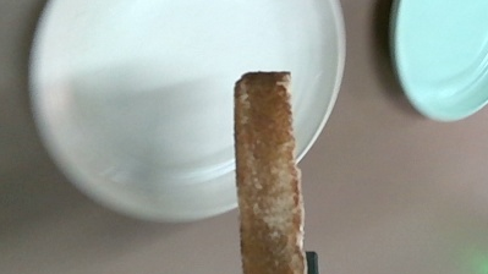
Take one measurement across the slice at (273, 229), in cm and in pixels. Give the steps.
True span ≈ 1.6 cm
Opposite edges: (240, 232), (302, 228)
Span in pixels = √((302 − 240)² + (232 − 228)²) = 62 px
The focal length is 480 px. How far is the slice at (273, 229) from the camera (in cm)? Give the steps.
Depth = focal length × true span ÷ span in pixels = 480 × 1.6 ÷ 62 = 12.4 cm
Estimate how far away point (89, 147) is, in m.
0.275
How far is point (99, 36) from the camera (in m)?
0.265
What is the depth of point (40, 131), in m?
0.273
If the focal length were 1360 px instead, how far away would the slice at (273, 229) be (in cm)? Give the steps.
Depth = focal length × true span ÷ span in pixels = 1360 × 1.6 ÷ 62 = 35.1 cm
